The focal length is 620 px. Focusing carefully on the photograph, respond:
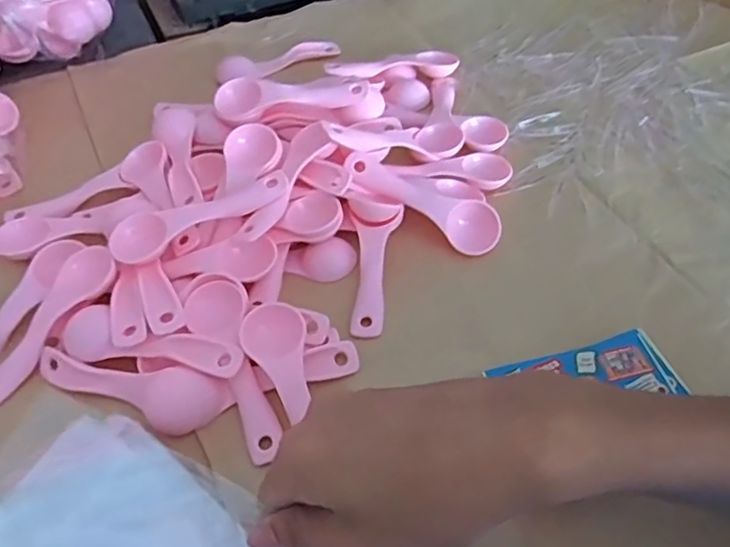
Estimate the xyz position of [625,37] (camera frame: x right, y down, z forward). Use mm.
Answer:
(231, -208, 539)

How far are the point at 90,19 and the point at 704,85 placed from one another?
526 millimetres

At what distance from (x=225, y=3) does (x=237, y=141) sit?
26.4 cm

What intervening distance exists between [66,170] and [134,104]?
8.4 centimetres

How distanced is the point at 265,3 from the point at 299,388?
1.441 ft

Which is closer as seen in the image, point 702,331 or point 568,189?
point 702,331

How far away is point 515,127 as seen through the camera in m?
0.478

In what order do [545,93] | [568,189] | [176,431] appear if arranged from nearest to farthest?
[176,431]
[568,189]
[545,93]

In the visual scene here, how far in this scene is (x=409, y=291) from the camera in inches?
15.23

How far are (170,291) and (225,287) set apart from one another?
0.104 feet

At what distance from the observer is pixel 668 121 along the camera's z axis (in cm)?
47.0

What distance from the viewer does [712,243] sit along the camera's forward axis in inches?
15.43

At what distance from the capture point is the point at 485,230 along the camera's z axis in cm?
40.8

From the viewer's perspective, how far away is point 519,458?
20.0 centimetres

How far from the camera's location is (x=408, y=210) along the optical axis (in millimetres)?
416

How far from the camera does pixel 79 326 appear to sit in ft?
1.222

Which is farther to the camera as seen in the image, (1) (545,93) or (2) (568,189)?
(1) (545,93)

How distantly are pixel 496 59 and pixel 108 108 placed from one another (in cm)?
32.5

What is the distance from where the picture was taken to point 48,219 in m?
0.437

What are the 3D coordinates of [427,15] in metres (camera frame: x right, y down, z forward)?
(0.062, -0.250, 0.606)

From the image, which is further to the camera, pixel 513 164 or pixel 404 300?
pixel 513 164

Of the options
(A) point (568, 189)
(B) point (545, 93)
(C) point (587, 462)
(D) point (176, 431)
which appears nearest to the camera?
(C) point (587, 462)

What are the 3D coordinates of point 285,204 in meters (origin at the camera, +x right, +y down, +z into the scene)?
(-0.050, -0.044, 0.402)
